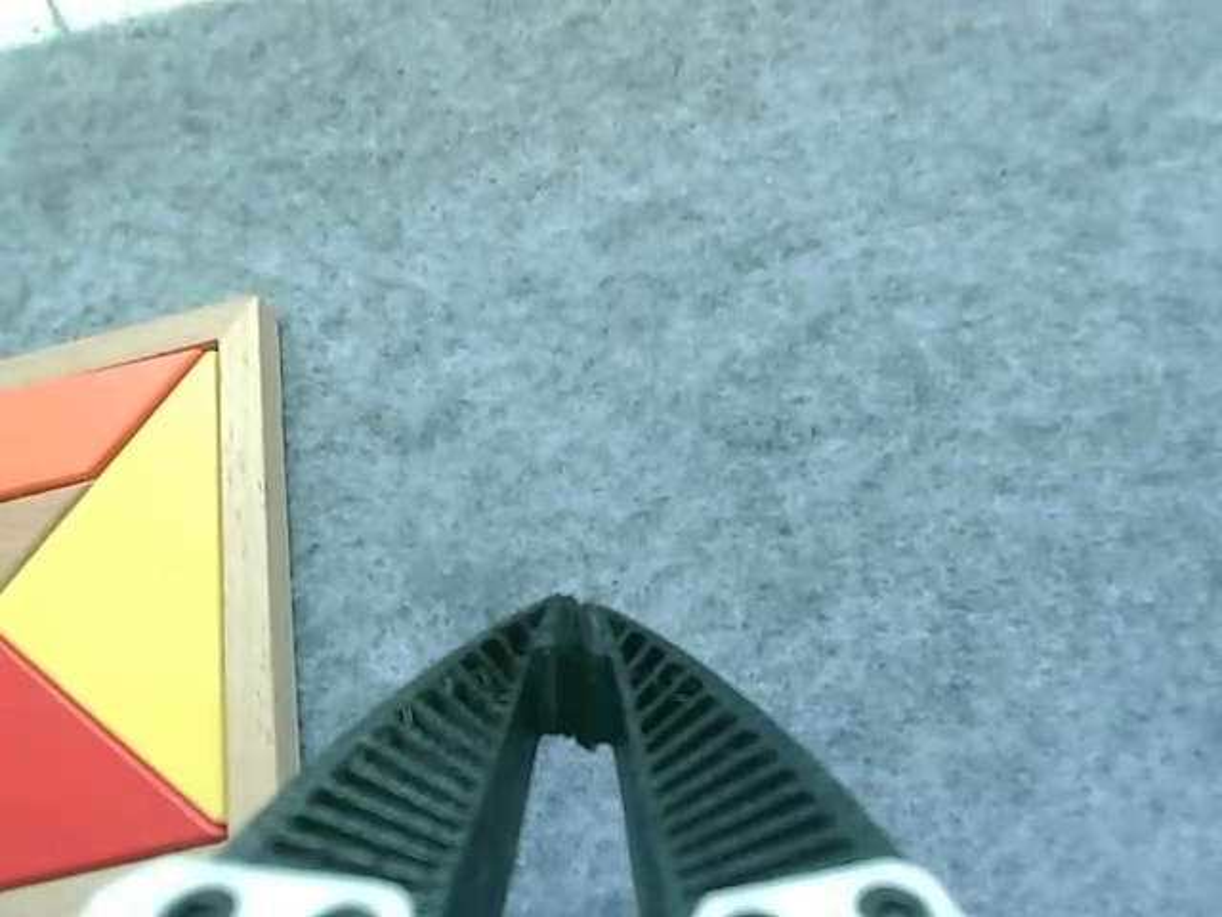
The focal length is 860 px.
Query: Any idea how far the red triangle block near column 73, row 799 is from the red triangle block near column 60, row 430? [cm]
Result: About 7.4 cm, straight-line.
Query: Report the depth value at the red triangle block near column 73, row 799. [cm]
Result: Estimated at 14.9 cm.
